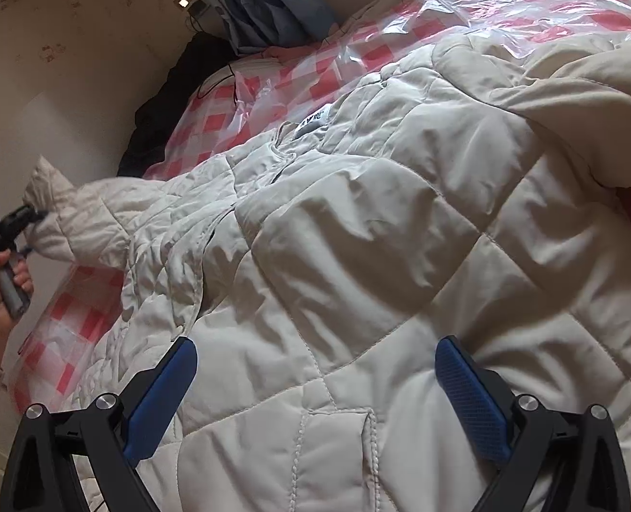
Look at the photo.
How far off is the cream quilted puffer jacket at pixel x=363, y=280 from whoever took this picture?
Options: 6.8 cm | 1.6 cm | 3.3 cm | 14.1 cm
14.1 cm
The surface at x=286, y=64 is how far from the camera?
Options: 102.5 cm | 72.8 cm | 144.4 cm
72.8 cm
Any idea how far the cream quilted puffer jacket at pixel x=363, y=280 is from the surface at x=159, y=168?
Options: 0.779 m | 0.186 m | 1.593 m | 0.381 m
0.779 m
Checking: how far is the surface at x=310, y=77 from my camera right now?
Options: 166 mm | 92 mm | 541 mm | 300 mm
541 mm
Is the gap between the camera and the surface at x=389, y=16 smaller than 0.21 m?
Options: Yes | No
No
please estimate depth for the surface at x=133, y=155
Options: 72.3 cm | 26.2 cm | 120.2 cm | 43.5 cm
72.3 cm
